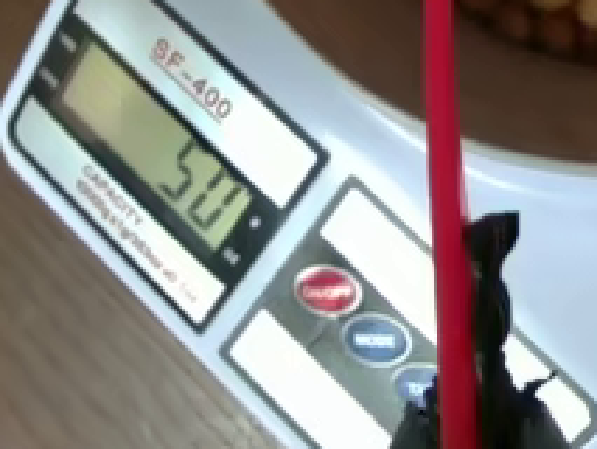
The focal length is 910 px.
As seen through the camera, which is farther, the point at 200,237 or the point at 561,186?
the point at 200,237

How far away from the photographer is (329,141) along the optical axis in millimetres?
183

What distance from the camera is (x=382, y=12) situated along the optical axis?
0.410 feet

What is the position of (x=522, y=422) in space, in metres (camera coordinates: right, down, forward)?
(0.020, 0.017, 0.079)

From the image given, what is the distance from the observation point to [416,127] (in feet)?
0.353

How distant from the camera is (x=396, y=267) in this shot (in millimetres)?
182

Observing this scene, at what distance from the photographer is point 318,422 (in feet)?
0.662

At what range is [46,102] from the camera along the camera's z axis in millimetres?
218

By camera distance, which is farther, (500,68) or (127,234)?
(127,234)

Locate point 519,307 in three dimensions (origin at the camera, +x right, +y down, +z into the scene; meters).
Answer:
(0.042, 0.016, 0.170)

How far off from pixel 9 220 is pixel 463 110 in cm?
16.8

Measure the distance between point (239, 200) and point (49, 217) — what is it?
0.230 feet

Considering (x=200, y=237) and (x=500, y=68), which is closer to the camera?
(x=500, y=68)

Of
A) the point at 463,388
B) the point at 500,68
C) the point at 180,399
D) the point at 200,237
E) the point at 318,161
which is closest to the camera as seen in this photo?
the point at 463,388

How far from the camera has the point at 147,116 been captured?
20.4cm

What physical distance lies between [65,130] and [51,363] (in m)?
0.069

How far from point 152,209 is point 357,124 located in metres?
0.056

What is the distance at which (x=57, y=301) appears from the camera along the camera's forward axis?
0.249 meters

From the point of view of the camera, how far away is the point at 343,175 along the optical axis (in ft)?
0.600

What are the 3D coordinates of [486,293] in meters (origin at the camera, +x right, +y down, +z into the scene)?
(0.016, 0.006, 0.077)

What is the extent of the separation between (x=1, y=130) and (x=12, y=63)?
0.023 m

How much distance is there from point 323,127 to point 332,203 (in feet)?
0.051

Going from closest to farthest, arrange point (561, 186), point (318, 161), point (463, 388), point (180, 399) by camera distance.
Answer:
point (463, 388) < point (561, 186) < point (318, 161) < point (180, 399)
